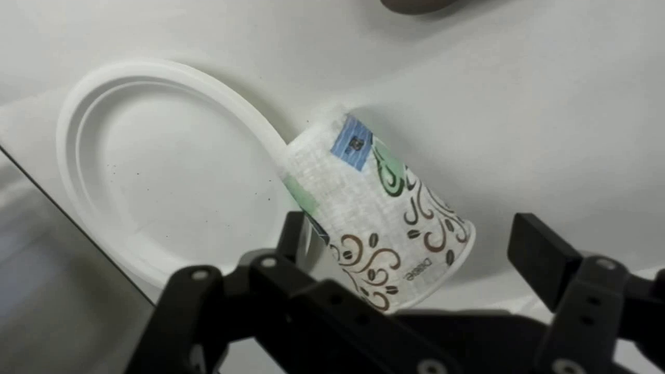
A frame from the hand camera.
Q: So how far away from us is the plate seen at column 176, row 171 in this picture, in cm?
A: 32.4 centimeters.
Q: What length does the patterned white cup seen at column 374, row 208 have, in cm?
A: 11.4 centimeters.
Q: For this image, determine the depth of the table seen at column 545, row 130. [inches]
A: 9.2 inches.
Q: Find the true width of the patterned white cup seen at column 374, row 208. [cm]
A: 6.7 centimeters.
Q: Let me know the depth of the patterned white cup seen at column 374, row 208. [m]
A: 0.208 meters.
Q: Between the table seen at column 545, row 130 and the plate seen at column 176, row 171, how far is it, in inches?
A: 11.0 inches.
